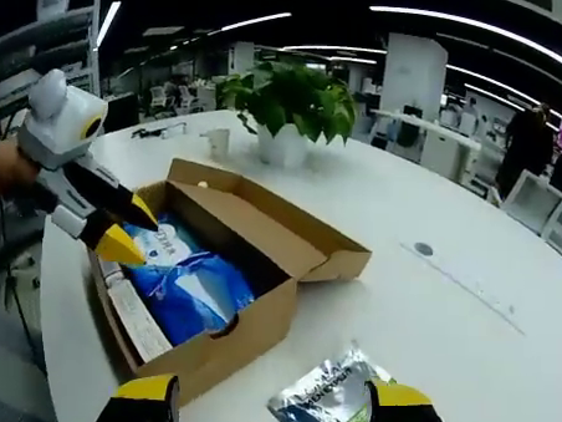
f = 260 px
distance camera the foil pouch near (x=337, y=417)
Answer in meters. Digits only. 0.180
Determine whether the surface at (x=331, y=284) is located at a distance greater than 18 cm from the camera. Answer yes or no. yes
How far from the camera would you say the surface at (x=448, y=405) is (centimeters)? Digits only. 18.4
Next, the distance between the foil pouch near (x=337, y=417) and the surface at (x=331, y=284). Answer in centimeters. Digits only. 18.5
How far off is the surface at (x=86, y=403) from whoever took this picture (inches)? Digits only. 6.1
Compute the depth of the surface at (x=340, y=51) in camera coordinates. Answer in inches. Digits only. 213.9
